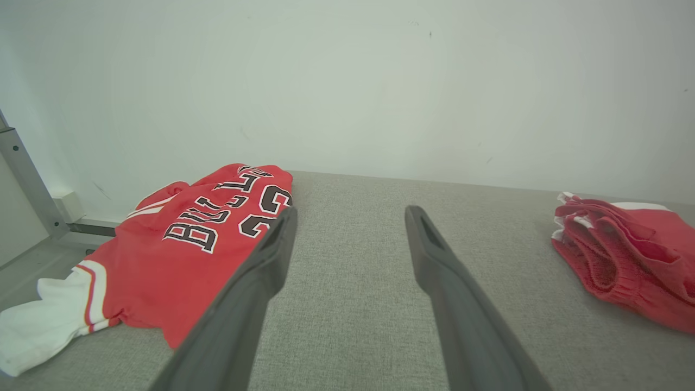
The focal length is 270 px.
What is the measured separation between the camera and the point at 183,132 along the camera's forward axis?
62.0cm

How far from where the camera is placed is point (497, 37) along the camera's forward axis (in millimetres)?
488

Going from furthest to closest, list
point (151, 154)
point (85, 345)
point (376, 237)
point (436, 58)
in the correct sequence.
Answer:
point (151, 154) > point (436, 58) > point (376, 237) > point (85, 345)

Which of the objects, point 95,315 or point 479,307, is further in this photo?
point 95,315

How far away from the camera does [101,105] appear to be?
0.609 m

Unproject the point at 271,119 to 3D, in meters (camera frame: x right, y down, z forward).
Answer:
(-0.168, -0.152, 0.589)

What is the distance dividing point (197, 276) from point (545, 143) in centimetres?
68.1

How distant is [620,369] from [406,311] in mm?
160

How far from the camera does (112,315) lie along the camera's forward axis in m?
0.200

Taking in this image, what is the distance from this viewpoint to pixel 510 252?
280 mm

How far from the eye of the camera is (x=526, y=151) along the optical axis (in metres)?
0.577

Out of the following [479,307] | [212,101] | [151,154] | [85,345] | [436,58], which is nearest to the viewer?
[479,307]

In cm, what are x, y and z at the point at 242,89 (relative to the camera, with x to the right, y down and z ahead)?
(-22.3, -21.2, 56.7)

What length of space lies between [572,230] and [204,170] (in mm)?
711

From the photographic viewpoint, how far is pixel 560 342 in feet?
0.640

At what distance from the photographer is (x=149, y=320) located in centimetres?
19.8

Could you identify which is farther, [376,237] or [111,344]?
[376,237]

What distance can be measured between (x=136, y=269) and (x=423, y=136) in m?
0.532

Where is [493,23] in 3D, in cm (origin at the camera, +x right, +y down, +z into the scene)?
(27.5, -30.5, 47.9)

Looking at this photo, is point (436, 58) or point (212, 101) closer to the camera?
point (436, 58)

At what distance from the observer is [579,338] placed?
0.650 ft

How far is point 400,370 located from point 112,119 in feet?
2.638

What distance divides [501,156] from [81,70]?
980mm
